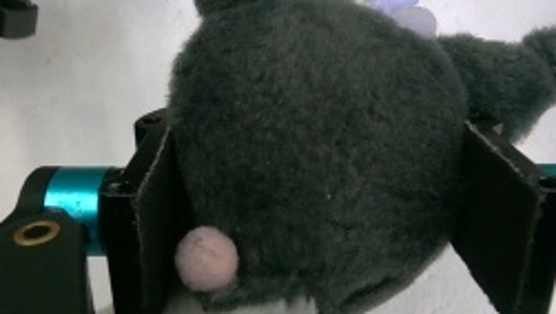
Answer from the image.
[INFO] sensor-to-surface at x=16, y=74 distance: 281 mm
[INFO] the surface at x=244, y=195 distance from lens: 63 mm
[INFO] farther of the surface at x=402, y=147 and the surface at x=116, y=67: the surface at x=116, y=67
[INFO] depth reading for the surface at x=417, y=107: 66 mm
[INFO] nearer item, the surface at x=399, y=160 vs the surface at x=477, y=34: the surface at x=399, y=160
